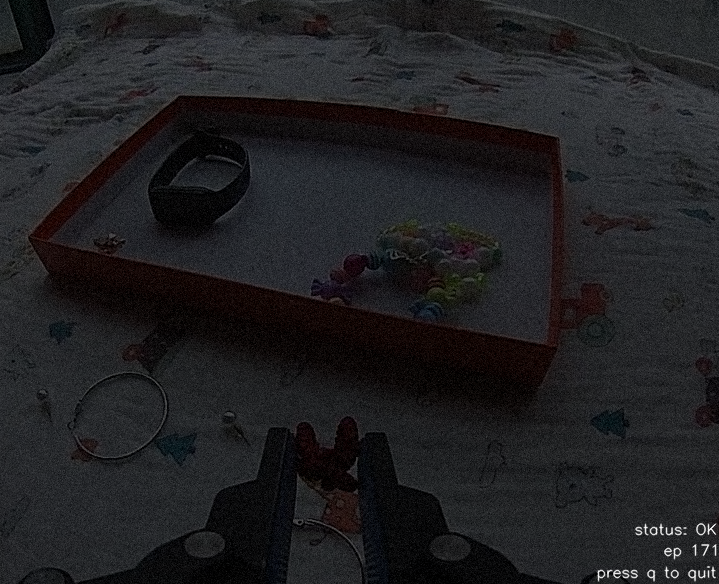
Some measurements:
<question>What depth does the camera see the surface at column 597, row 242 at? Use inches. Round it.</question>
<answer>12in</answer>
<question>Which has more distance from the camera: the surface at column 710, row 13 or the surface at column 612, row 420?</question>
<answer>the surface at column 710, row 13</answer>
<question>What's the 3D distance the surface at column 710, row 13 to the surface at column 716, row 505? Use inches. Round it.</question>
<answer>22in</answer>
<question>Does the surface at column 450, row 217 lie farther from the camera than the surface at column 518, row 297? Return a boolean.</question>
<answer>true</answer>
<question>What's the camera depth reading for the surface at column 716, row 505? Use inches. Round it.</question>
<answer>7in</answer>
